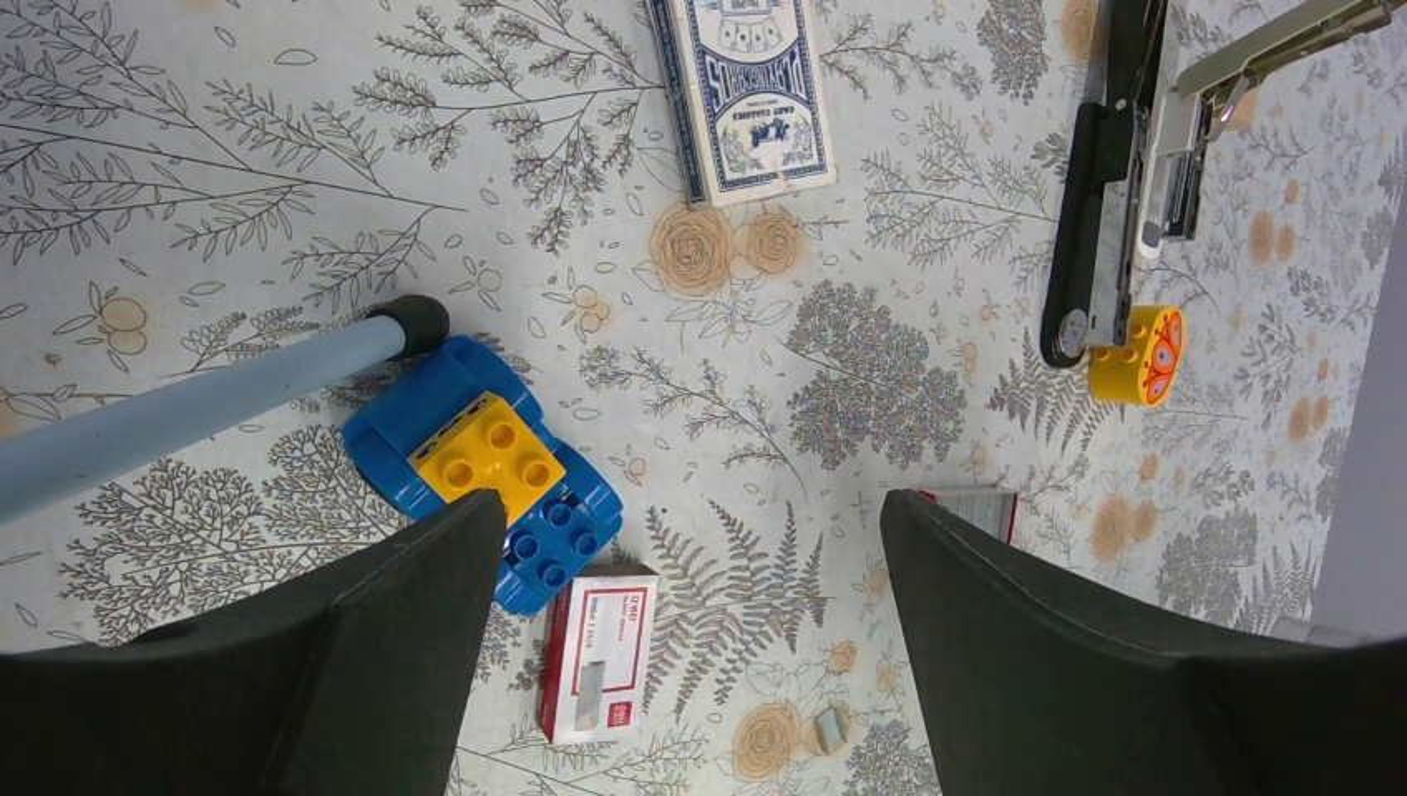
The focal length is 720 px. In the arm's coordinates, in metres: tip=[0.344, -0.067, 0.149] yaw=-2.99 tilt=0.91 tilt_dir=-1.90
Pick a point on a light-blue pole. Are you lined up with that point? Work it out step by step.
Light-blue pole: at (65, 456)
Going straight down, the gripper lands at: (531, 429)
Offset right in the image: about -0.106 m
Offset up in the image: about 0.012 m (measured in the arm's xy plane; from this camera angle, the point appears below the landing spot)
Image right, in the arm's axes = (cos(yaw), sin(yaw)) = (cos(-2.99), sin(-2.99)) = (-0.989, -0.151)
Image up, in the arm's axes = (-sin(yaw), cos(yaw)) = (0.151, -0.989)
Move = offset right * image right + offset up * image up = -0.106 * (-0.989, -0.151) + 0.012 * (0.151, -0.989) = (0.107, 0.004) m
Goal = tip + move = (0.344, -0.067) + (0.107, 0.004) = (0.451, -0.063) m
Distance to move = sqrt(0.107^2 + 0.004^2) = 0.107 m
Lined up (within 0.02 m)? 0.107 >= 0.02, so no
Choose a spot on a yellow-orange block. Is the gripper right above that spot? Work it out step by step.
Yellow-orange block: at (485, 455)
Going straight down, the gripper lands at: (531, 429)
Offset right in the image: about -0.023 m
Offset up in the image: about -0.001 m
Image right, in the arm's axes = (cos(yaw), sin(yaw)) = (cos(-2.99), sin(-2.99)) = (-0.989, -0.151)
Image up, in the arm's axes = (-sin(yaw), cos(yaw)) = (0.151, -0.989)
Move = offset right * image right + offset up * image up = -0.023 * (-0.989, -0.151) + (-0.001) * (0.151, -0.989) = (0.023, 0.004) m
Goal = tip + move = (0.344, -0.067) + (0.023, 0.004) = (0.367, -0.063) m
Distance to move = sqrt(0.023^2 + 0.004^2) = 0.023 m
Lined up (within 0.02 m)? 0.023 >= 0.02, so no
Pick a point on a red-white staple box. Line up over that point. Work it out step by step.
Red-white staple box: at (603, 606)
Going straight down, the gripper lands at: (531, 429)
Offset right in the image: about 0.030 m
Offset up in the image: about -0.072 m
Image right, in the arm's axes = (cos(yaw), sin(yaw)) = (cos(-2.99), sin(-2.99)) = (-0.989, -0.151)
Image up, in the arm's axes = (-sin(yaw), cos(yaw)) = (0.151, -0.989)
Move = offset right * image right + offset up * image up = 0.030 * (-0.989, -0.151) + (-0.072) * (0.151, -0.989) = (-0.041, 0.067) m
Goal = tip + move = (0.344, -0.067) + (-0.041, 0.067) = (0.303, 0.000) m
Distance to move = sqrt((-0.041)^2 + 0.067^2) = 0.079 m
Already lined up (within 0.02 m)? 0.079 >= 0.02, so no
